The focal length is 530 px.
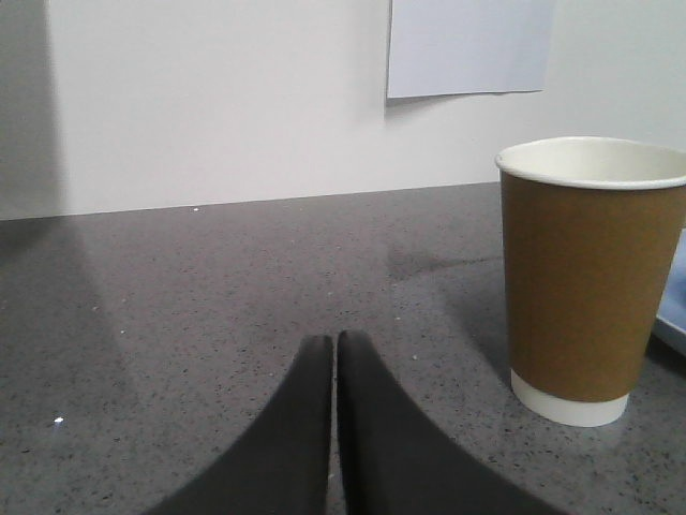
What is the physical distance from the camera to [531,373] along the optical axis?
272mm

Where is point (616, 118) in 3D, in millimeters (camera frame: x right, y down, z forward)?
(359, -146, 679)

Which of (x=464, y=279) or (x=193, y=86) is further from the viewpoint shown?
(x=193, y=86)

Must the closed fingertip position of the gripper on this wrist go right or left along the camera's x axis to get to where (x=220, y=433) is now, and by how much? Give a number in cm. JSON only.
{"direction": "left", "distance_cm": 5.7}

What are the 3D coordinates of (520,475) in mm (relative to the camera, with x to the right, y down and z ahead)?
(81, 107, 233)

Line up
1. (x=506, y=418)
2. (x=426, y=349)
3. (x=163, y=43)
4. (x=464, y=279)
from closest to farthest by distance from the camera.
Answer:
(x=506, y=418)
(x=426, y=349)
(x=464, y=279)
(x=163, y=43)

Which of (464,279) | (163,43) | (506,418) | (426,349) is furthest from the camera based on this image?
(163,43)

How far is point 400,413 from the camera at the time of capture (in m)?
0.083

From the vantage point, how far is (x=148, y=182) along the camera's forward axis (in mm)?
649

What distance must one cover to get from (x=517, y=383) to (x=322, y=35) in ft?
1.511

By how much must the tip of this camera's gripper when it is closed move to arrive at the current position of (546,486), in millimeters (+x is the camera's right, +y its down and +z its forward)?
(90, 78, 107)

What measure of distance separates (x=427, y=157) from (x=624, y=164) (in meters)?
0.399

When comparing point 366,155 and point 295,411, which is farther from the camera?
point 366,155

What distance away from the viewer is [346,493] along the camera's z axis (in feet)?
0.351

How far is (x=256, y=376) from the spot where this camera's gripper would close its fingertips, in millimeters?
197

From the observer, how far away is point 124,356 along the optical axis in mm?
330

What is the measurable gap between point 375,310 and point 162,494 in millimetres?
187

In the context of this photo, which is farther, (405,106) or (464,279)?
(405,106)

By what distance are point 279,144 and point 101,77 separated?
0.700 feet

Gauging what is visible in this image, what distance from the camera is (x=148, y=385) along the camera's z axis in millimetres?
301

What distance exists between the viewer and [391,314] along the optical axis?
0.368m

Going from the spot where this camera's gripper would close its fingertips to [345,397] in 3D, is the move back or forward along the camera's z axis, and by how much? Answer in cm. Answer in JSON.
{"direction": "back", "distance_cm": 2.5}

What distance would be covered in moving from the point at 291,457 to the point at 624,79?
2.396 ft

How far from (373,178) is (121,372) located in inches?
16.91

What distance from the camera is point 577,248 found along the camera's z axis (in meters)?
0.227

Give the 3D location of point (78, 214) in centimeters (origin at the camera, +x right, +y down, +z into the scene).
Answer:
(-30.3, -2.2, 62.8)

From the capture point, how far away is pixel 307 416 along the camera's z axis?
0.081 m
